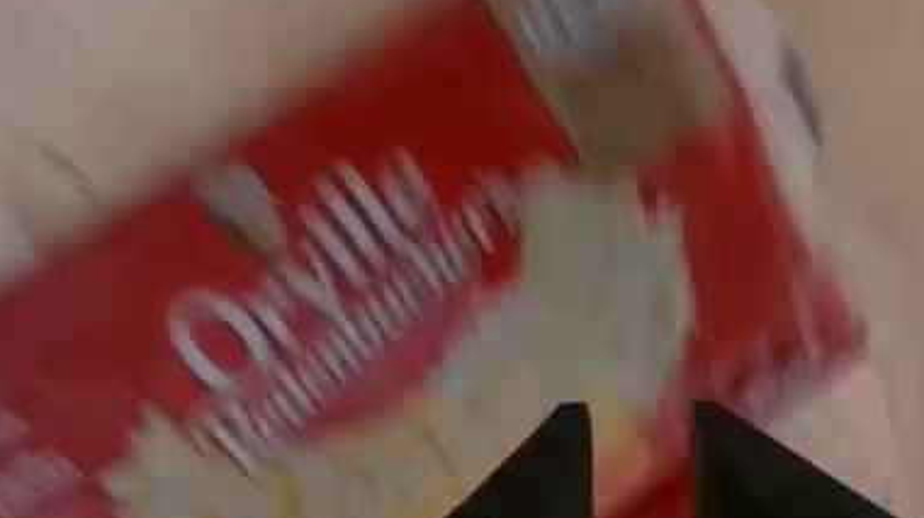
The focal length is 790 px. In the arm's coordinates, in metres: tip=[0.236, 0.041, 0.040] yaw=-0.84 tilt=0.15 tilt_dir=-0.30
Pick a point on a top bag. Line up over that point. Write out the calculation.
Top bag: at (361, 366)
Going straight down, the gripper lands at: (601, 331)
Gap right in the picture ≈ -0.044 m
Gap up in the picture ≈ -0.005 m
Picture right, in the arm's axes = (cos(yaw), sin(yaw)) = (cos(-0.84), sin(-0.84)) = (0.667, -0.745)
Picture up, in the arm's axes = (-sin(yaw), cos(yaw)) = (0.745, 0.667)
Move = gap right × picture right + gap up × picture up = -0.044 × (0.667, -0.745) + (-0.005) × (0.745, 0.667) = (-0.033, 0.029) m
Goal = tip + move = (0.236, 0.041) + (-0.033, 0.029) = (0.203, 0.070) m
Length of the move = √((-0.033)² + 0.029²) = 0.044 m
Lined up before moving (within 0.02 m)? 0.044 ≥ 0.02, so no
